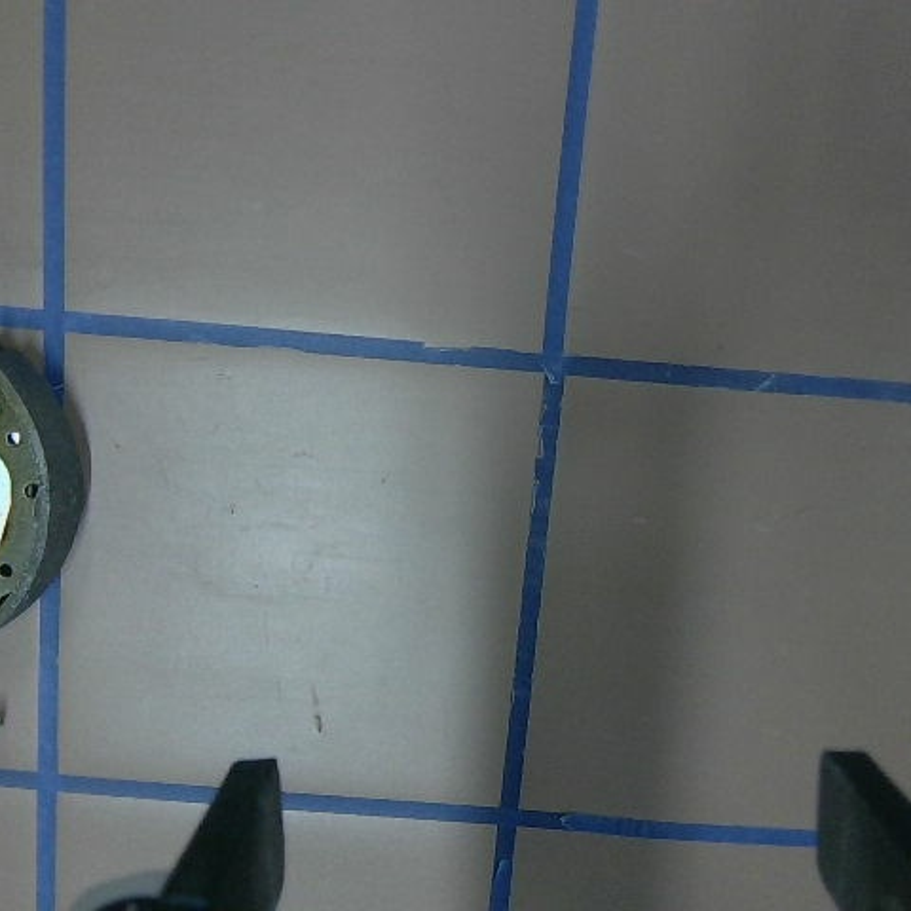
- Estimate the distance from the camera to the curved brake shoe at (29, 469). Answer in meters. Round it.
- 0.41 meters, roughly.
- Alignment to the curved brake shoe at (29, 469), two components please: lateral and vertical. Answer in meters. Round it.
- The offset is 0.22 meters to the left and 0.02 meters up.
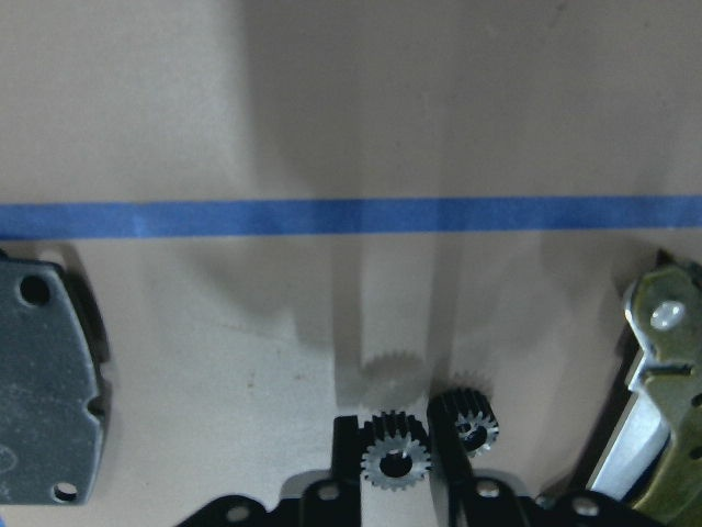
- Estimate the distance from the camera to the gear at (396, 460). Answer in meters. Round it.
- 0.16 meters, roughly.
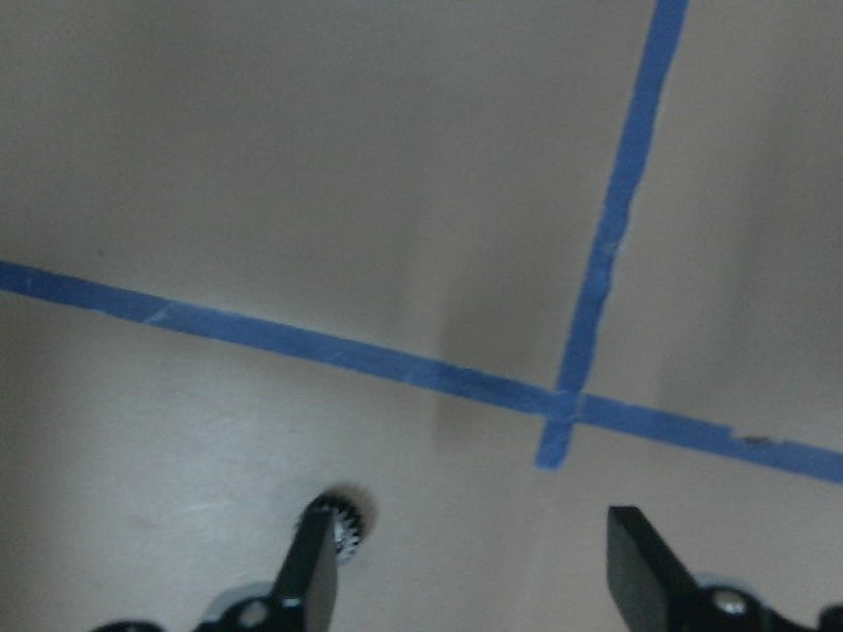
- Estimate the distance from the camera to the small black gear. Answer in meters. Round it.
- 0.22 meters, roughly.
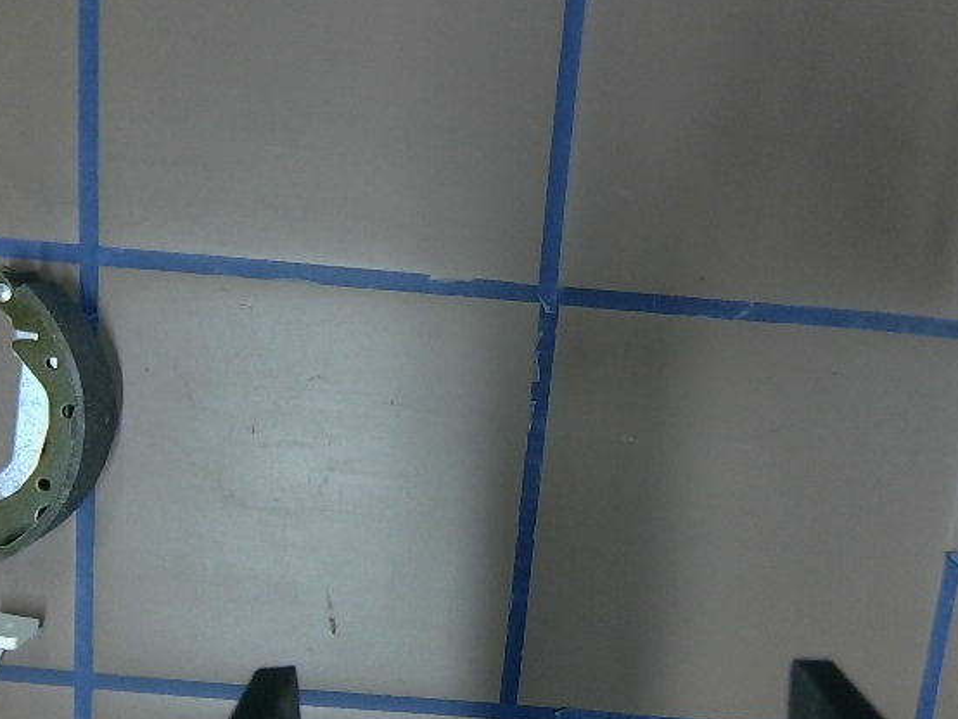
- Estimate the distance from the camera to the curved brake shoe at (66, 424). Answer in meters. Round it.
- 0.41 meters, roughly.
